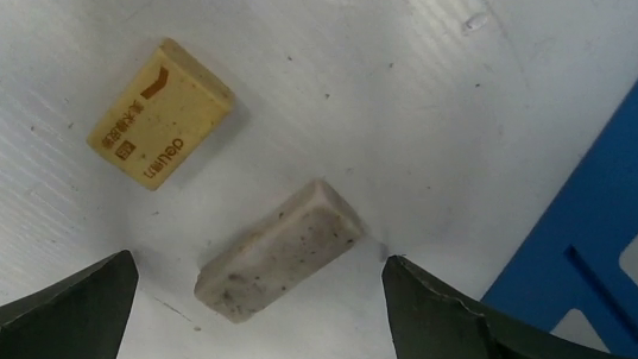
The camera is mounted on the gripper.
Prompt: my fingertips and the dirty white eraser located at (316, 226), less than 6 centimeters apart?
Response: Yep.

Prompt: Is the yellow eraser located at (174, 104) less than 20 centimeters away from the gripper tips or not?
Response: Yep.

